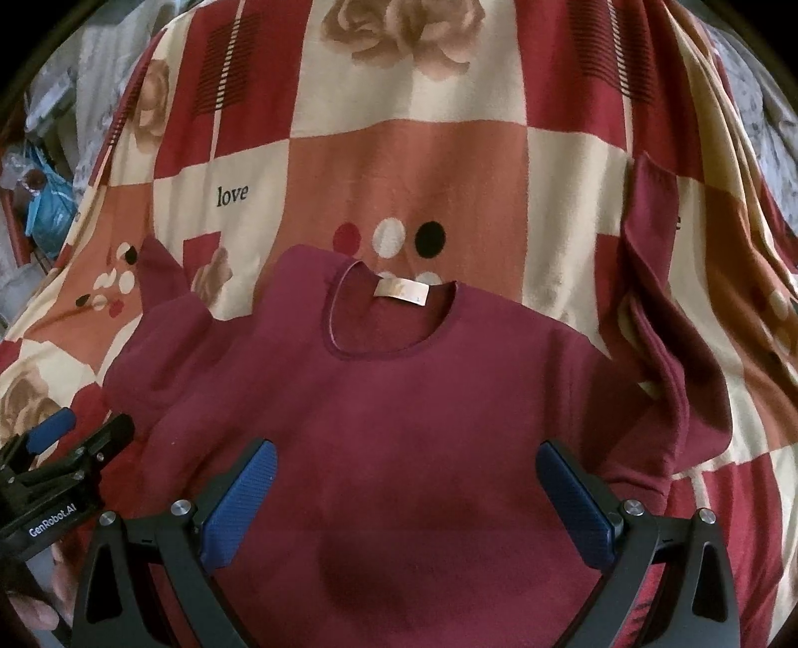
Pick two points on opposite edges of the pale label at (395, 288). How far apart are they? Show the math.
True span ≈ 4.6 cm
Opposite edges: (377, 285), (427, 295)
Span in the image = √((427 − 377)² + (295 − 285)²) = 51 px
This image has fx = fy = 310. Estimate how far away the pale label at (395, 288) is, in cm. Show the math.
Depth = focal length × true span / span in the image = 310 × 4.6 / 51 = 28.0 cm
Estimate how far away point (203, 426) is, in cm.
16.4
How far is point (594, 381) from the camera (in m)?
0.176
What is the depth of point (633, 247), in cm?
21.4
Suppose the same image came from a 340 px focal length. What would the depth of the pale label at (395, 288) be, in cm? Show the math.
Depth = focal length × true span / span in the image = 340 × 4.6 / 51 = 30.7 cm
